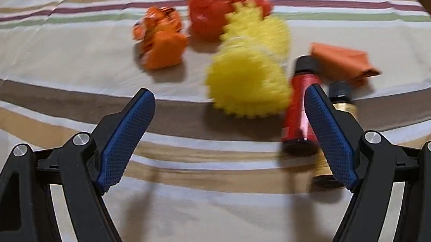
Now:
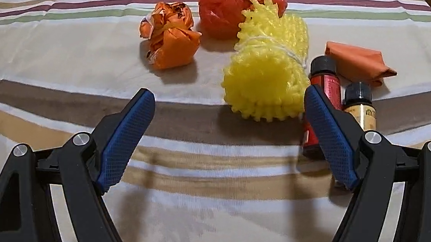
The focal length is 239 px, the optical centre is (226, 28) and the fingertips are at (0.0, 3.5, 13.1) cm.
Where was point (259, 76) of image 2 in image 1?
[237, 75]
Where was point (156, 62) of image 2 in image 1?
[147, 63]
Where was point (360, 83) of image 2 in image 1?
[343, 83]
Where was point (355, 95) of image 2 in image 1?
[337, 94]
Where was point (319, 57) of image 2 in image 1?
[302, 57]
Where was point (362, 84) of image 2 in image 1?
[344, 83]
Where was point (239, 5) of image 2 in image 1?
[226, 8]
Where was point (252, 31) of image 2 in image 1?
[234, 32]
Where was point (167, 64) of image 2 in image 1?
[157, 64]
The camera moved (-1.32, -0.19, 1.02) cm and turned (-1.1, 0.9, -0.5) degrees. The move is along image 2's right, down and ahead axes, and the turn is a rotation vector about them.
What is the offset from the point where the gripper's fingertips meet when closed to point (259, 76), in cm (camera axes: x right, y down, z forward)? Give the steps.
Same point in image 1: (237, 75)
Lens distortion: small
With the camera's turn undone = (237, 75) rotated by (1.1, -0.9, 0.5) degrees = (233, 70)
Parallax in x = 233 - 259 = -26 px
Pixels from centre = 233 - 226 = 7 px
Depth = (focal length · move right - pixels from centre · move ahead) / parallax = (239 · (-1.32) - 7 · 1.02) / (-26) = (-315.48 - 7.14) / (-26) = -322.62 / (-26) = 12.4 cm
Right of the camera = (x - centre x) · depth / focal length = (259 - 226) · 12.4 / 239 = 1.7 cm
Down from the camera = (y - centre y) · depth / focal length = (76 - 28) · 12.4 / 239 = 2.5 cm
From the fingertips = (right, down, depth) - fingertips = (1.7, 2.5, 12.4) - (0.0, 3.5, 13.1) = (1.7, -1.0, -0.7) cm
Would closing now pinch that exact spot? maybe
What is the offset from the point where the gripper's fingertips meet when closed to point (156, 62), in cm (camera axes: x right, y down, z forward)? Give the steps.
Same point in image 1: (147, 63)
Lens distortion: too large to triangulate
Depth ≈ 17.3 cm
Right of the camera ≈ -5.3 cm
Down from the camera ≈ 2.6 cm
From the fingertips = (right, down, depth) - fingertips = (-5.3, 2.6, 17.3) - (0.0, 3.5, 13.1) = (-5.3, -0.9, 4.2) cm
Would closing now pinch that exact spot? no
